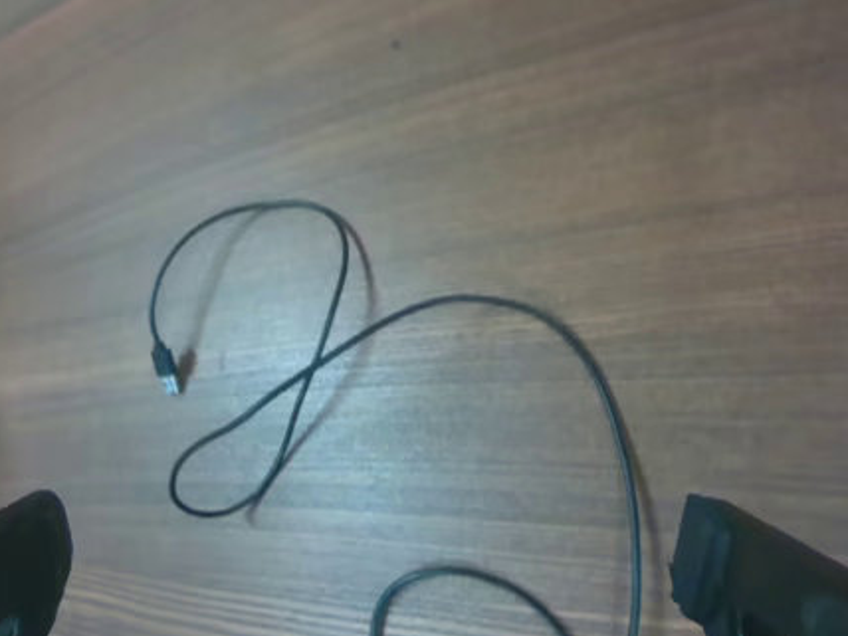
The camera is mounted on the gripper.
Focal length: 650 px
How far ahead of the fingertips is the small plug located at (161, 355), measured along the gripper's pointing direction in centimeters? Number only.

30.0

If I wanted my jaws lined up with the small plug located at (161, 355), how far would I slide sideways in centimeters? Number only. Count right as positive.

-15.0

